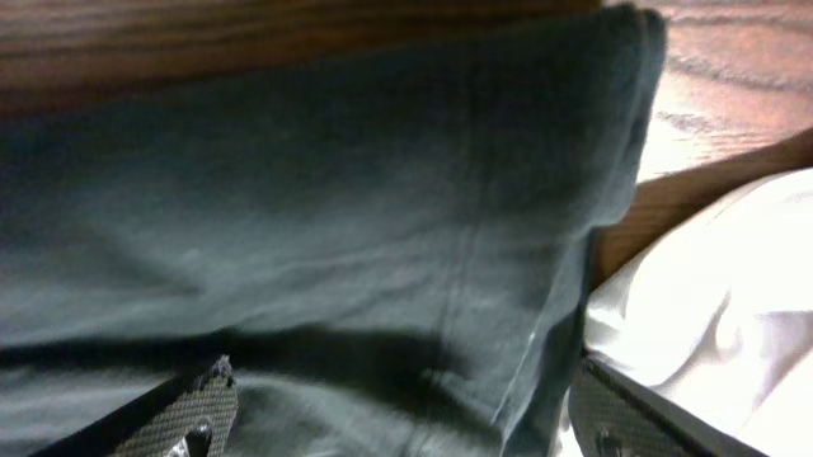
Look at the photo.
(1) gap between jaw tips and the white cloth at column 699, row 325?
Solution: around 0.08 m
